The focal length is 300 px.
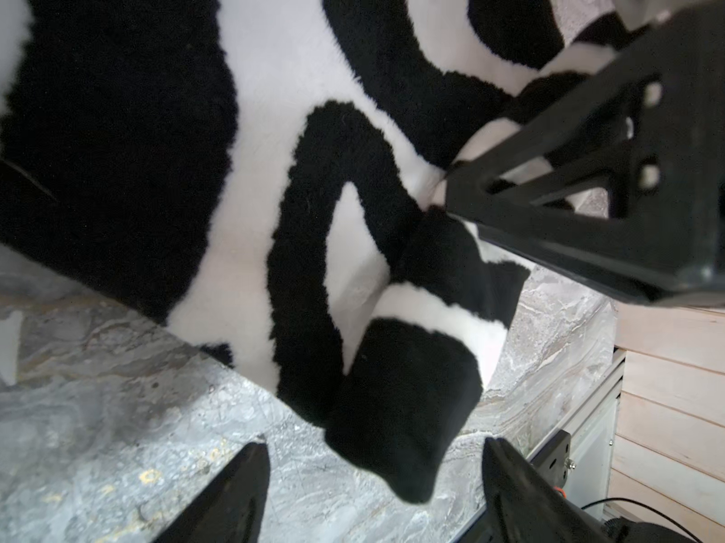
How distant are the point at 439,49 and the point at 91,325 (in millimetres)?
165

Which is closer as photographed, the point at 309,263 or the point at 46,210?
the point at 46,210

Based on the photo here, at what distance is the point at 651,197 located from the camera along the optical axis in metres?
0.071

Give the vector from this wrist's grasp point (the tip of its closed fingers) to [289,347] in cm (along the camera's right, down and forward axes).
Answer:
(-3.4, -2.3, 2.8)

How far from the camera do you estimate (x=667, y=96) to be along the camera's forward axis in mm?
71

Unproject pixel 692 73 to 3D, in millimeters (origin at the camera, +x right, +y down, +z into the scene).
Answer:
(78, -44, 68)

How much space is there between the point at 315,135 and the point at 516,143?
0.235 feet

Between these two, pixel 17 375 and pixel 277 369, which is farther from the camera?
pixel 277 369

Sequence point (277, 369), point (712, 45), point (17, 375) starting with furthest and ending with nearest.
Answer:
point (277, 369) → point (17, 375) → point (712, 45)

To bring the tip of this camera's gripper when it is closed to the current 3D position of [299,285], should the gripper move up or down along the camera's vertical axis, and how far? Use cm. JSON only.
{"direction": "up", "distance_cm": 4.6}

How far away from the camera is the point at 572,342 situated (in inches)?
12.42

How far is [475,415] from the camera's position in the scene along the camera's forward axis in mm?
225

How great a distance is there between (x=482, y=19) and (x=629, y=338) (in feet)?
1.639

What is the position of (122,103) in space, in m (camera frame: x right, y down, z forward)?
(-0.064, -0.042, 0.085)

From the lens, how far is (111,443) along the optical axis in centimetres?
10.2

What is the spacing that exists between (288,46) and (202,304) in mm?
86

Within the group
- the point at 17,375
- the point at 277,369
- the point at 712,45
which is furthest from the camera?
the point at 277,369

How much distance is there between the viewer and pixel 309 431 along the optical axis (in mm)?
144

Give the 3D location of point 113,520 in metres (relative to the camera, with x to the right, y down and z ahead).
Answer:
(-0.083, 0.078, 0.105)

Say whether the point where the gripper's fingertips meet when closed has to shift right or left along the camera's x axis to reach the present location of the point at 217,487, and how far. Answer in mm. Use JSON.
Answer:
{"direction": "left", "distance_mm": 39}

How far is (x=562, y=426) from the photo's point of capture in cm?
33.8

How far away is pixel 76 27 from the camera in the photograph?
0.079 metres

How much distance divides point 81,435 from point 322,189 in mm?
107

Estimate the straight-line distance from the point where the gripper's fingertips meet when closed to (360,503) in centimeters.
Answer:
10.4

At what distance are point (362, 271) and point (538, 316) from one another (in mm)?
202

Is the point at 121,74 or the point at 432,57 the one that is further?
the point at 432,57

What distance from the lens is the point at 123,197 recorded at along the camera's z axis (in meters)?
0.089
